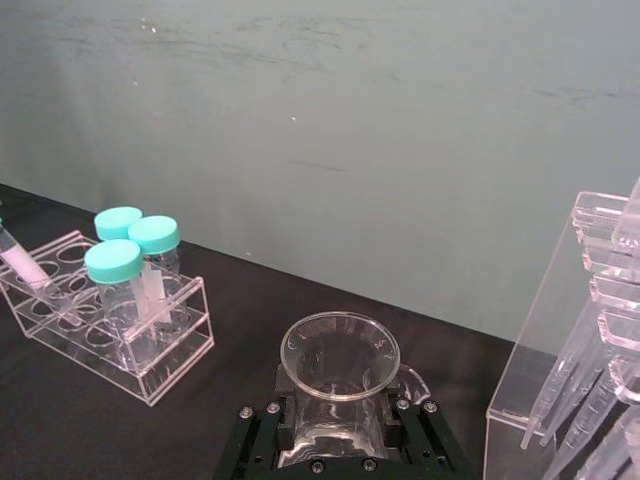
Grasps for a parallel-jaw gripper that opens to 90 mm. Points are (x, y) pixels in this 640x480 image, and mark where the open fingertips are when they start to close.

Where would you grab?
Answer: [[84, 278], [195, 249]]

